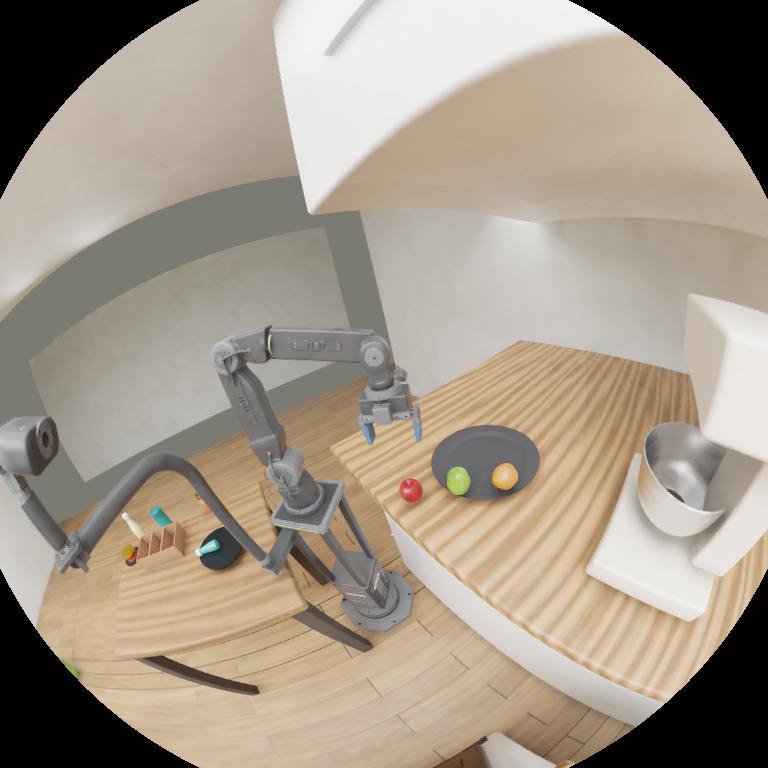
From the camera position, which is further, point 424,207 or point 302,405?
point 302,405

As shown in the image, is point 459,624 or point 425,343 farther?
point 425,343

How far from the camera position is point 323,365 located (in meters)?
5.22

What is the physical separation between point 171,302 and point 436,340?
4.45 metres

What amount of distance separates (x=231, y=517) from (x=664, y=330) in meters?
1.91

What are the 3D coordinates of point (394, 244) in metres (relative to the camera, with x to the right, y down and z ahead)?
(0.104, -1.388, 2.297)

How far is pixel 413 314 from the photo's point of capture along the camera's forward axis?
99.87 inches

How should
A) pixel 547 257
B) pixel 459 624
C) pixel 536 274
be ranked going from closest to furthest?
pixel 459 624 < pixel 547 257 < pixel 536 274

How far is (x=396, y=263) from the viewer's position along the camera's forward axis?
2404 mm

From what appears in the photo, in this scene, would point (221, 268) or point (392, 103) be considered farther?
point (221, 268)

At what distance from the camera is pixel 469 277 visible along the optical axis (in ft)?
5.84

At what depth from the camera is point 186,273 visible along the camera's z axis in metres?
3.30

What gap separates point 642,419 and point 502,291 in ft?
4.24

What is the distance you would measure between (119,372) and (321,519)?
205.11 inches

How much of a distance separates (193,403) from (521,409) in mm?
5079

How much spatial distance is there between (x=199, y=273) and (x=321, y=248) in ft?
8.01

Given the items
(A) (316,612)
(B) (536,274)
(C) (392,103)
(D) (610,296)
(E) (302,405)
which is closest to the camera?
(C) (392,103)

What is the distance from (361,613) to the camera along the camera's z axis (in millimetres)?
920

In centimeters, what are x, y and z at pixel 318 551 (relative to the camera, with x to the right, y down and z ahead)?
(-42.9, 109.8, 139.9)

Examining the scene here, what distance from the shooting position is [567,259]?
1102mm

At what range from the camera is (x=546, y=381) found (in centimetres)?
97.9

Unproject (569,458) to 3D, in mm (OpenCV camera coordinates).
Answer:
(525, 211, 574)

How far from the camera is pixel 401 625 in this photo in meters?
0.87
